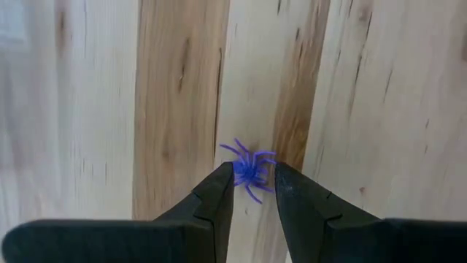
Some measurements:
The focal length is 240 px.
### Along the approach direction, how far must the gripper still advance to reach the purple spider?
0.9 centimetres

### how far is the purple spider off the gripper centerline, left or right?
0.3 centimetres left

